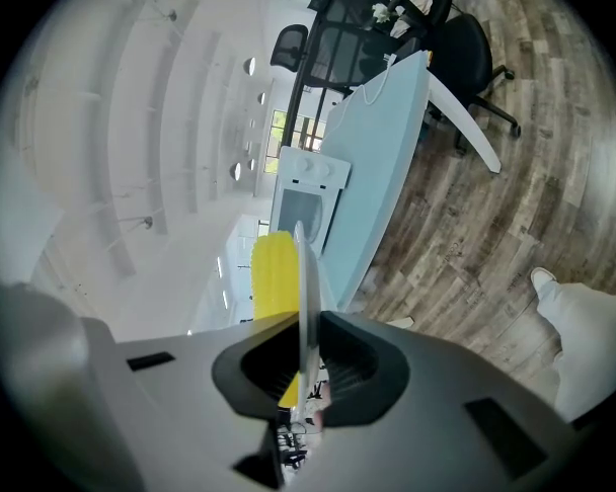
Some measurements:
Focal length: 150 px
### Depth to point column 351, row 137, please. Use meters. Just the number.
0.506

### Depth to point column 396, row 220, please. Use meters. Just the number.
1.190

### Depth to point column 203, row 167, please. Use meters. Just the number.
3.900

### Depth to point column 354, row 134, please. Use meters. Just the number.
0.484

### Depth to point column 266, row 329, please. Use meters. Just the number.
0.074

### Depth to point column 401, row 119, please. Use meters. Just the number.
0.264

